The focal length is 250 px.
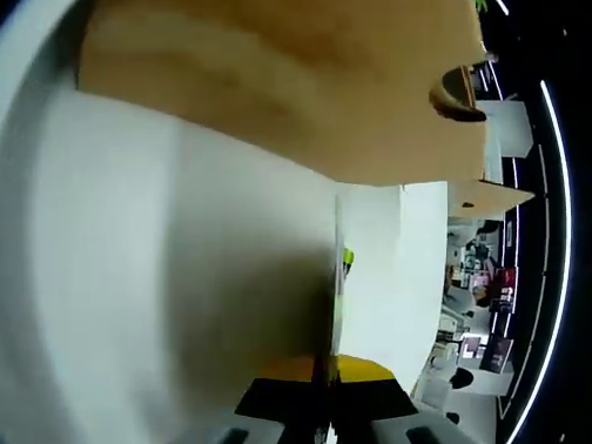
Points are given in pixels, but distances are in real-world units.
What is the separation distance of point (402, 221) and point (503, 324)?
17.028ft

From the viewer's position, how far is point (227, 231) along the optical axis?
99 mm

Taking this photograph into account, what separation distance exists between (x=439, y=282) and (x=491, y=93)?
18.897 ft

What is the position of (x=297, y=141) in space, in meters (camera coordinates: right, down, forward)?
(0.000, -0.034, 0.100)

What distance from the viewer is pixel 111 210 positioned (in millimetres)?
62

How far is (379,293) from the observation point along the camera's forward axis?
0.232m

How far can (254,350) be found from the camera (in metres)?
0.106

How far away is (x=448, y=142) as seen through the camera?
0.242 feet

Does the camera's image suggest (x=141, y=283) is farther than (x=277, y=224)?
No

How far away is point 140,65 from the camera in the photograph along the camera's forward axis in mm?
44

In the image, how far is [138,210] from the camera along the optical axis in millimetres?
70

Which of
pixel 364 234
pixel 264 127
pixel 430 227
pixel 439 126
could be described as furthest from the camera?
pixel 430 227

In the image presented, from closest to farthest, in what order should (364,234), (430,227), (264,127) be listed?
(264,127), (364,234), (430,227)

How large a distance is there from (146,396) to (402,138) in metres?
0.135

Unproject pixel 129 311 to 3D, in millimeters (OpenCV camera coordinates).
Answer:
(-56, 28, 65)

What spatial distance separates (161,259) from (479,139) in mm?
118

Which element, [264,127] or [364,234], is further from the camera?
[364,234]

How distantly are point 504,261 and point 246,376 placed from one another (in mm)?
5417

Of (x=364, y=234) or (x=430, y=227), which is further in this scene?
(x=430, y=227)

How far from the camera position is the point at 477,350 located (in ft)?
7.735

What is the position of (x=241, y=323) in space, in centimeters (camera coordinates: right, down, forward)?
(-2.5, 4.5, 10.2)

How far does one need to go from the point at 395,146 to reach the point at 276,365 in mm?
100

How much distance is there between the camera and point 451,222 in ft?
7.069
